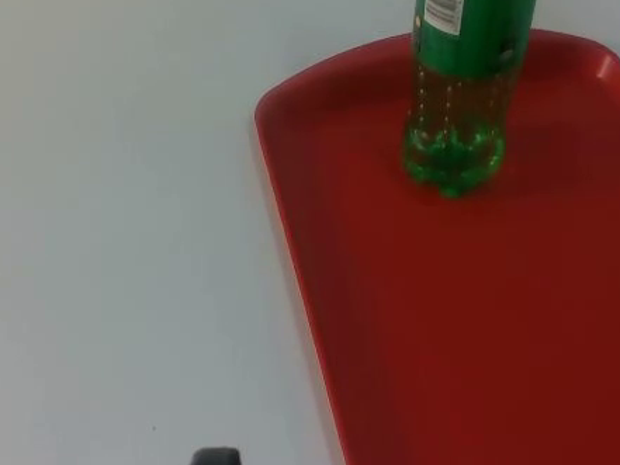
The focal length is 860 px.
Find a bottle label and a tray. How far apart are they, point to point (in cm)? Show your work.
Bottle label: pixel (473, 18), depth ≈ 43.4 cm
Tray: pixel (509, 332), depth ≈ 47.1 cm
Offset across the image ≈ 16.2 cm
Depth offset = 47.1 − 43.4 = 3.7 cm
Total distance = √(offset across the image² + depth offset²) = √(16.2² + 3.7²) = 16.6 cm
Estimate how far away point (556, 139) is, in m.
0.57
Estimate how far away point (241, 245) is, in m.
0.52
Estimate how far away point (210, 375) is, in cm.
46.1
